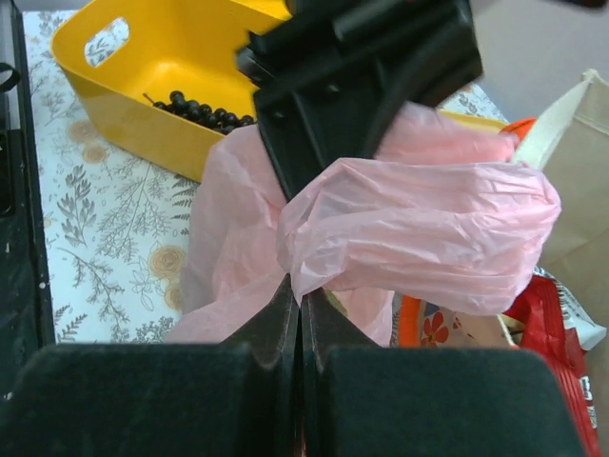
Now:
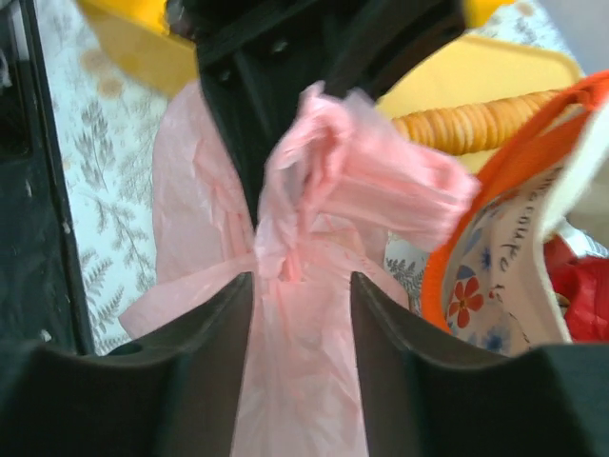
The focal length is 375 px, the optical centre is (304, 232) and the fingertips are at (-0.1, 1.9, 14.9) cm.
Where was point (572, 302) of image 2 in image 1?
[526, 324]
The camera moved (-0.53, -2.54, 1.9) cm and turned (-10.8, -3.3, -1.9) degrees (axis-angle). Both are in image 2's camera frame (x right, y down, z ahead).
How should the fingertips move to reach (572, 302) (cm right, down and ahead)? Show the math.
Same point in image 1: (526, 324)
Lens distortion: small
Without the rotation = (526, 324) rotated by (10.8, 3.3, 1.9) degrees = (547, 261)
Parallax in y = 261 − 302 = -41 px
Pixels from centre = 261 − 232 = 29 px
Depth = (focal length × move down − pixels from centre × move ahead) / parallax = (375 × (-2.54) − 29 × 1.9) / (-41) = (-952.5 − 55.1) / (-41) = -1007.6 / (-41) = 24.6 cm
Right of the camera ≈ 17.8 cm
Down from the camera ≈ 4.6 cm
From the fingertips = (right, down, depth) − fingertips = (17.8, 4.6, 24.6) − (-0.1, 1.9, 14.9) = (17.9, 2.7, 9.7) cm
If I closed now, would that point be between the fingertips? no
